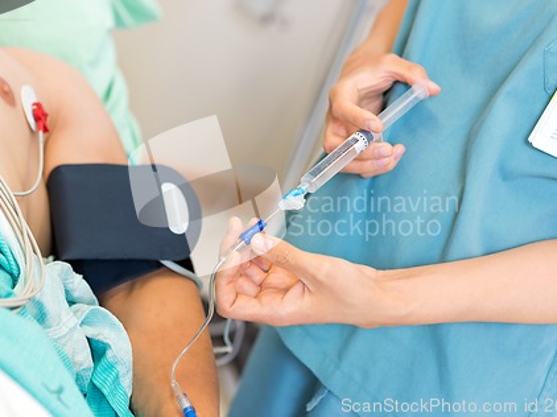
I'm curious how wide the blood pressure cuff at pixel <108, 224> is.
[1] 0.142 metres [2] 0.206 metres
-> 1
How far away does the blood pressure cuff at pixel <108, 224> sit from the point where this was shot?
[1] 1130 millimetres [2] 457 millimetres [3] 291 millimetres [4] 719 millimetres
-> 1
